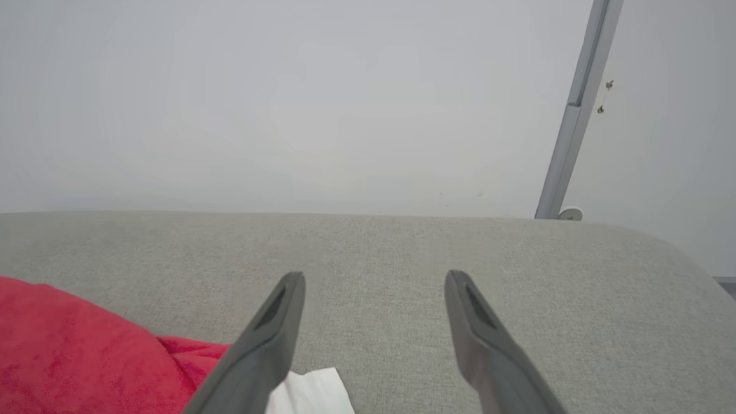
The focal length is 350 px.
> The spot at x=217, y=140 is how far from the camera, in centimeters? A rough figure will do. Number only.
58
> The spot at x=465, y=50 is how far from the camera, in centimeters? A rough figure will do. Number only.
50
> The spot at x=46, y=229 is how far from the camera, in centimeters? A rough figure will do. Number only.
47
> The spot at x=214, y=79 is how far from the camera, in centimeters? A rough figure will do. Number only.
53
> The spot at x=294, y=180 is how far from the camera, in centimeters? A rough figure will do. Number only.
61
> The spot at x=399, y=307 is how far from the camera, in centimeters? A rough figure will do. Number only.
31
